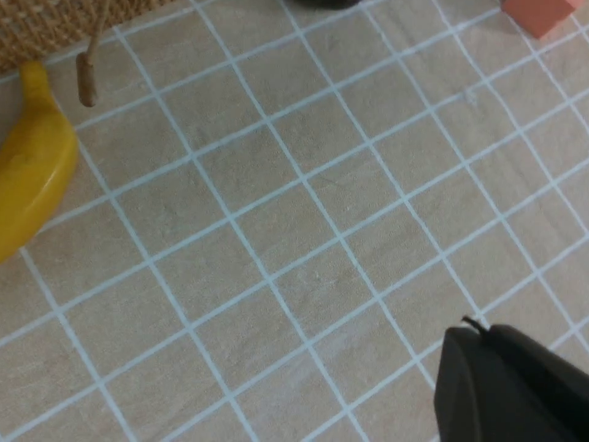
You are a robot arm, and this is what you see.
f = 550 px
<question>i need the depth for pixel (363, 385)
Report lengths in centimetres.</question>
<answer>28.7</answer>
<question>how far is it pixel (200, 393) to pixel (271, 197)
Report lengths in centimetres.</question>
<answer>10.7</answer>
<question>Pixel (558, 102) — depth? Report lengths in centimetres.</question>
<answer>37.1</answer>
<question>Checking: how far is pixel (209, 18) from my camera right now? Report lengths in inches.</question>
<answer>12.4</answer>
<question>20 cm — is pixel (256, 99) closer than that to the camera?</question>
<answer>No.</answer>
